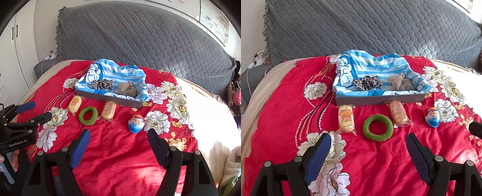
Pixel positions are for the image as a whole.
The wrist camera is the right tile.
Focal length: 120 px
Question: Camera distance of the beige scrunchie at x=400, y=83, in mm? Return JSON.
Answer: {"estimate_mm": 393}

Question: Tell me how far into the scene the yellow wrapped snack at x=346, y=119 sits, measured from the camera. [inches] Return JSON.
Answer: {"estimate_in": 12}

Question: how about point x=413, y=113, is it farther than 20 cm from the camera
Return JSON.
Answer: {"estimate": true}

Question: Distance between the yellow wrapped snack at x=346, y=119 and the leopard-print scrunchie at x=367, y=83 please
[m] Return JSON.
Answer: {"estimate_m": 0.15}

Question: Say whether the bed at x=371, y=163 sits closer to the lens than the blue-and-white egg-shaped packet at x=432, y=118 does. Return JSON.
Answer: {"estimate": true}

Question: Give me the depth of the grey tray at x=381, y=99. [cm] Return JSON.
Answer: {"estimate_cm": 36}

